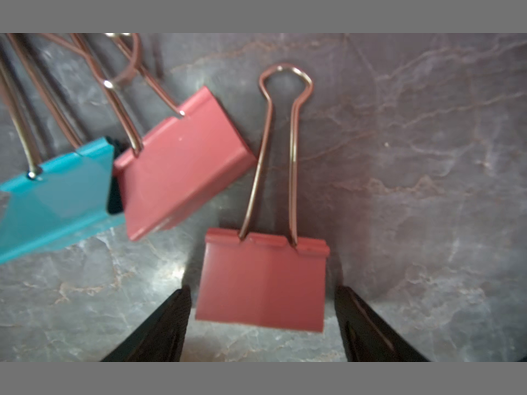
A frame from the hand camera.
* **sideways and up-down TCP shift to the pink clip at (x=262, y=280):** 0 cm right, 3 cm up
